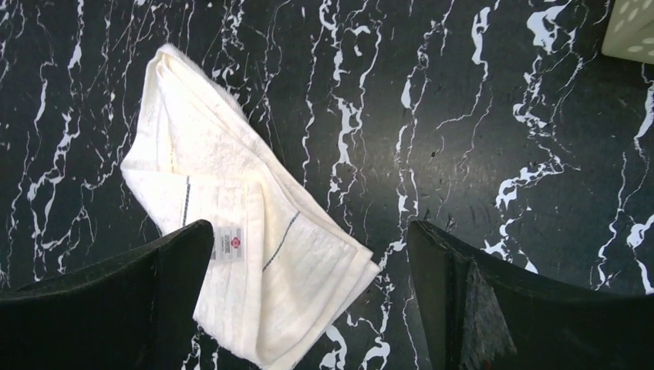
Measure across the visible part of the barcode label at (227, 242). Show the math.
True span ≈ 3.0 cm
Opposite edges: (227, 227), (227, 260)
Span in the image = 260 − 227 = 33 px
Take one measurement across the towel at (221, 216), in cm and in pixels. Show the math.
True span ≈ 27.5 cm
Opposite edges: (137, 122), (324, 331)
Span in the image = √((324 − 137)² + (331 − 122)²) = 280 px
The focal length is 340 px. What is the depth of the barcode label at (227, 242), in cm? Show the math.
Depth = focal length × true span / span in the image = 340 × 3.0 / 33 = 30.9 cm
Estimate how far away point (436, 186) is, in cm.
30.5
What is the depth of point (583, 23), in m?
0.287
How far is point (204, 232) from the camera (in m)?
0.138
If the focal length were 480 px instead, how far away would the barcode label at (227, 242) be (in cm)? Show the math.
Depth = focal length × true span / span in the image = 480 × 3.0 / 33 = 43.6 cm
